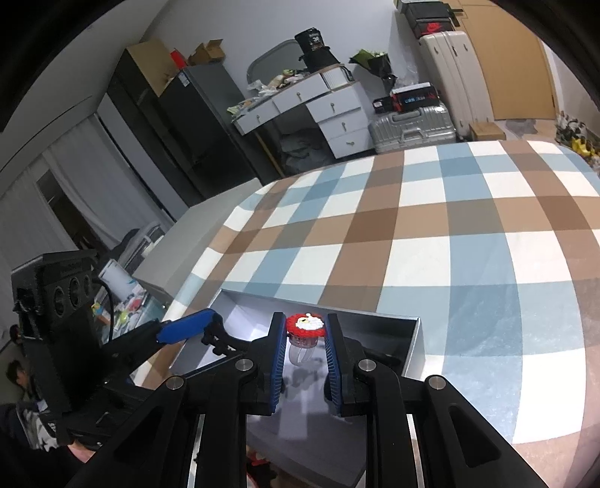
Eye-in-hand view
Relative to the camera, the point at (132,125) sits at a depth of 1.8m.
The point at (146,203) appears at a camera distance of 2.7m.
The point at (463,244) is at a depth of 0.2m.
